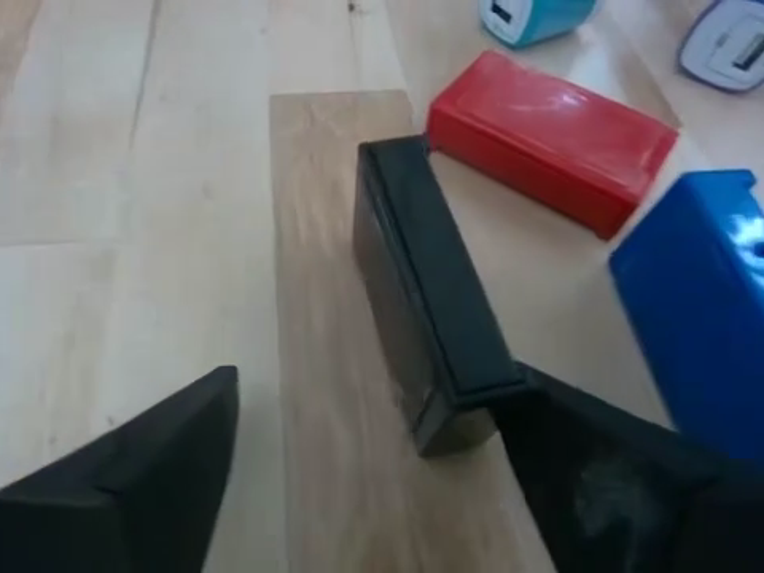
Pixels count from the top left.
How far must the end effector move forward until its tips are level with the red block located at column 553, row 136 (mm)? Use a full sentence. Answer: To be level with the red block located at column 553, row 136, the gripper must still advance 50 millimeters.
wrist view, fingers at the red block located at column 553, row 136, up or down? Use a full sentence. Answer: In image space, the end effector points at the red block located at column 553, row 136 after moving up.
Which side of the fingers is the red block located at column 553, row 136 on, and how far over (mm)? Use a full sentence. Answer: The side offset from the fingertips to the red block located at column 553, row 136 works out to 52 millimeters to the right.
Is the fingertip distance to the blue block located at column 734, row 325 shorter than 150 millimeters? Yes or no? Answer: Yes.
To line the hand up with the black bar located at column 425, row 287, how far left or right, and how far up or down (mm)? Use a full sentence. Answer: In the plane perpendicular to the gripper's axis, the tool must move to align with the black bar located at column 425, row 287 by 8 millimeters to the right and 25 millimeters up.
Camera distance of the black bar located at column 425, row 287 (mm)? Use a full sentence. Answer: The range from the camera to the black bar located at column 425, row 287 is 91 millimeters.
